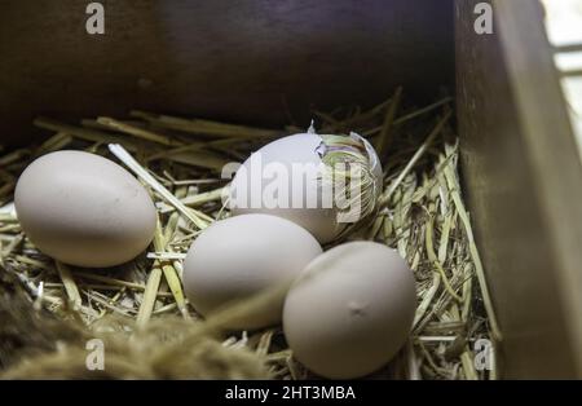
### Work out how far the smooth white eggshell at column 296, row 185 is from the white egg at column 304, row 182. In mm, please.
Approx. 3 millimetres.

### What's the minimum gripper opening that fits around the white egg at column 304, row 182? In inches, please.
Approx. 1.4 inches.

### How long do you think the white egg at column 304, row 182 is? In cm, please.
Approx. 5.6 centimetres.

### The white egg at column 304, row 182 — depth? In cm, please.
Approx. 46.7 centimetres.

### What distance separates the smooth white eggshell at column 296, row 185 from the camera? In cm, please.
Approx. 46.6 centimetres.

